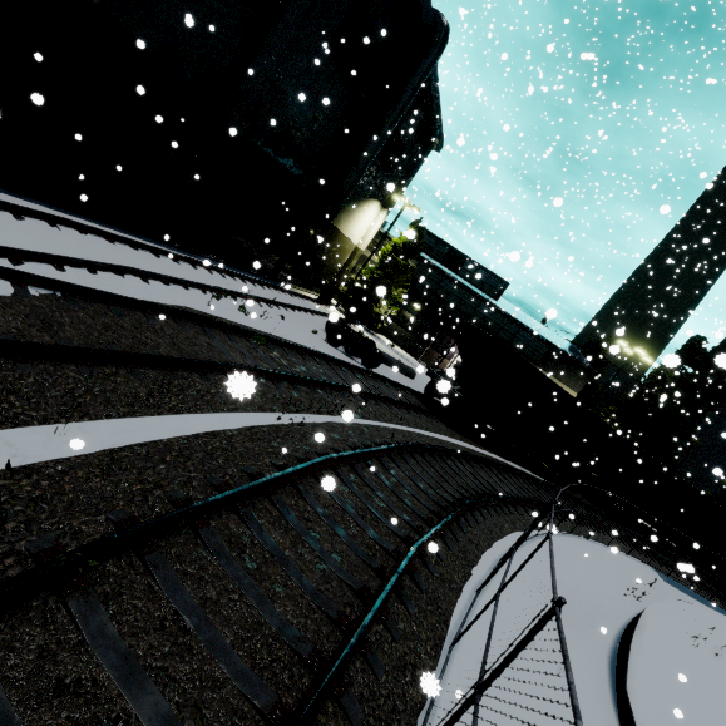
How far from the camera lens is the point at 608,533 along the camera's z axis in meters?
19.3

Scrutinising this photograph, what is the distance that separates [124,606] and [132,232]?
1377cm

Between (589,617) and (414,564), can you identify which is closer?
(414,564)

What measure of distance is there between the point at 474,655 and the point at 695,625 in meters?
14.1

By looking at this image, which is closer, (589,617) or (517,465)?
(589,617)

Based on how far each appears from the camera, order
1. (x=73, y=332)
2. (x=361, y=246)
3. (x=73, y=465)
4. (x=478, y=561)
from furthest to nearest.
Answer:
(x=361, y=246)
(x=478, y=561)
(x=73, y=332)
(x=73, y=465)

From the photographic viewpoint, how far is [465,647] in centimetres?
578

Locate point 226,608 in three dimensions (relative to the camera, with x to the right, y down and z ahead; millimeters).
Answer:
(-1289, 2305, 3838)

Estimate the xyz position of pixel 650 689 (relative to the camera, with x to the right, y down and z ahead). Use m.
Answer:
(5.42, 6.15, 7.88)

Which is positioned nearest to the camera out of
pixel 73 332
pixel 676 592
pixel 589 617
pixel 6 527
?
pixel 6 527

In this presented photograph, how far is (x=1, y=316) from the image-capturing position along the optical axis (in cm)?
538

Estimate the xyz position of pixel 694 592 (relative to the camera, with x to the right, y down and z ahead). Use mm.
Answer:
(17795, 12302, 22295)

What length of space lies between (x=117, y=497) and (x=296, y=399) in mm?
5640

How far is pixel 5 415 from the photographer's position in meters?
4.20

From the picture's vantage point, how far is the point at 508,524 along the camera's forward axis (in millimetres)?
11593

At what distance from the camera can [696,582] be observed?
2238 cm

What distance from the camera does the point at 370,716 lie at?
3.88 meters

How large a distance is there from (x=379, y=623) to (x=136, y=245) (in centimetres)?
1188

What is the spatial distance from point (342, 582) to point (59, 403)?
4.10 meters

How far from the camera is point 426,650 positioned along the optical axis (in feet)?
17.1

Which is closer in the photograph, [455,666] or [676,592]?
[455,666]

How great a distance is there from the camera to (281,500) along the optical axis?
5686 millimetres

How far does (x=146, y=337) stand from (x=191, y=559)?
189 inches
